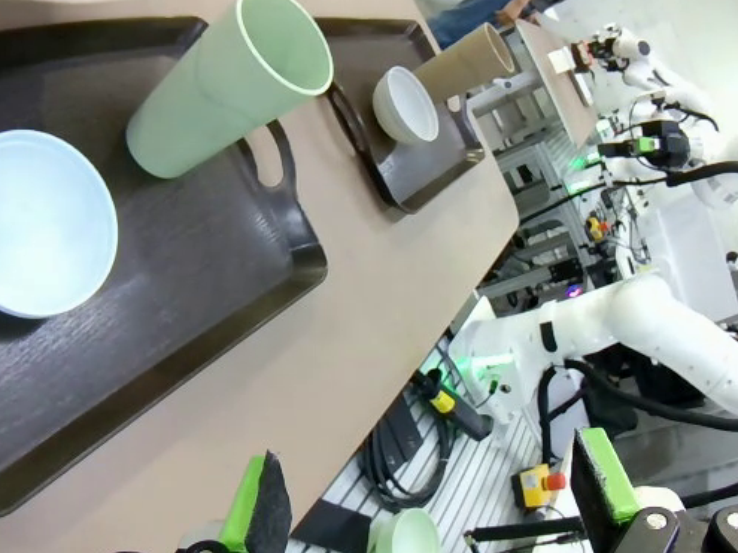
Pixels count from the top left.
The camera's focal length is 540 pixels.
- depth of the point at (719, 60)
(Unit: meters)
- It's roughly 3.152 m from the lens.
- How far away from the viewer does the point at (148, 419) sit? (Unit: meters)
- That's 0.379 m.
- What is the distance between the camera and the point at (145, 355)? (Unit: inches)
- 15.1 in, roughly.
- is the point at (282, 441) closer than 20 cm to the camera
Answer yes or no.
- No.
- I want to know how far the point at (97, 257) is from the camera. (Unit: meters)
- Roughly 0.344 m.
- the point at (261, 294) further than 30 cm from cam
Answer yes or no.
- Yes.
